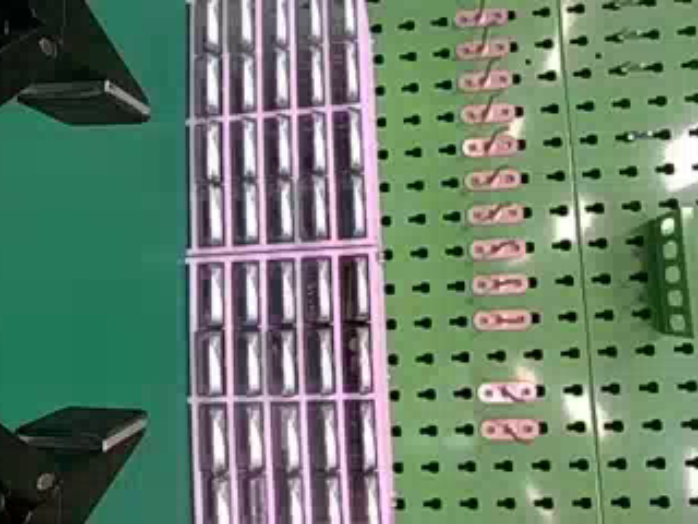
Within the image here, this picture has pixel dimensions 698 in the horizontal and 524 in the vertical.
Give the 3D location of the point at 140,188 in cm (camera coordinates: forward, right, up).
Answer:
(48.2, -21.1, 7.4)

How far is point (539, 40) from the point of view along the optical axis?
68.7cm

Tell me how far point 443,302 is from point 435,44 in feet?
1.272

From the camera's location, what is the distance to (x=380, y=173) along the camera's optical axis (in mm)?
700

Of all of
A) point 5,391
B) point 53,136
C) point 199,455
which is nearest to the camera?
point 5,391

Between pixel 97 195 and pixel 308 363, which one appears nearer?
pixel 97 195

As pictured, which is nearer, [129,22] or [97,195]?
[97,195]

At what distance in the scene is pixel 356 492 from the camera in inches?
20.29

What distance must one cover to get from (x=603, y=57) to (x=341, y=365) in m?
0.579

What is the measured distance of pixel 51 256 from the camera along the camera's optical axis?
1.164 ft

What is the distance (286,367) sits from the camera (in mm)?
526

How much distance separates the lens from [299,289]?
537 mm

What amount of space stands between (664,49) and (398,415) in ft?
2.133

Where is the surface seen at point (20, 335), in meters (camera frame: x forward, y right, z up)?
(0.322, -0.222, -0.050)

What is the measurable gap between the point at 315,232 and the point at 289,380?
169mm

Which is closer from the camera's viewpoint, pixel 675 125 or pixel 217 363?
pixel 217 363

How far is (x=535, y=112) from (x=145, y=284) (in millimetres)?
570

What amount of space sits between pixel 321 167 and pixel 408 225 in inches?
7.62

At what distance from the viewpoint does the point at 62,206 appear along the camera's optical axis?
371 millimetres

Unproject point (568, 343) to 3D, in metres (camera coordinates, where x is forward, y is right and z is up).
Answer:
(0.639, 0.303, -0.113)

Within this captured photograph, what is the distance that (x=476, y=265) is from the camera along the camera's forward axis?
66.7cm

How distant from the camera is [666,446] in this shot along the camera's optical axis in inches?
23.97

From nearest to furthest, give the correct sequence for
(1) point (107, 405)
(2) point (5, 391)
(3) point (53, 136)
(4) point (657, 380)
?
(2) point (5, 391)
(3) point (53, 136)
(1) point (107, 405)
(4) point (657, 380)
